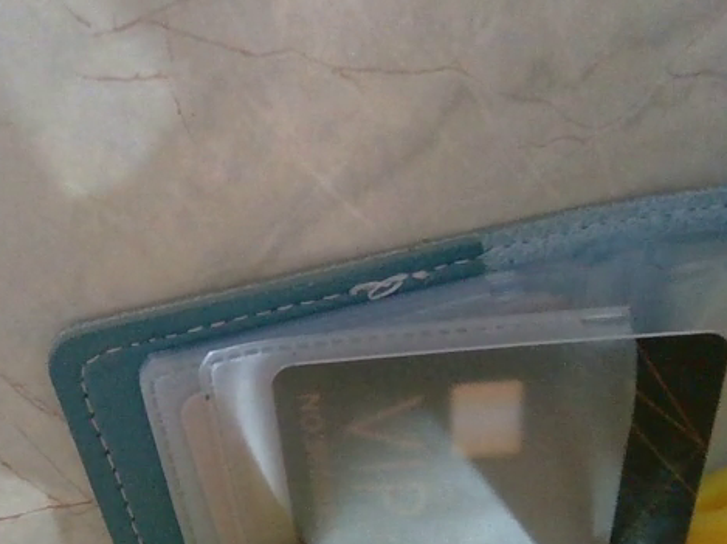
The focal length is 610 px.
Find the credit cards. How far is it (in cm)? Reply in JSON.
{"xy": [470, 450], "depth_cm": 8.3}
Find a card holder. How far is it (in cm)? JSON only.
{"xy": [106, 434], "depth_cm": 8.0}
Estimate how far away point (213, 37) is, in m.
0.065
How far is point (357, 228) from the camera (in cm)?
7.9
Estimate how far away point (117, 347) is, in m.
0.077
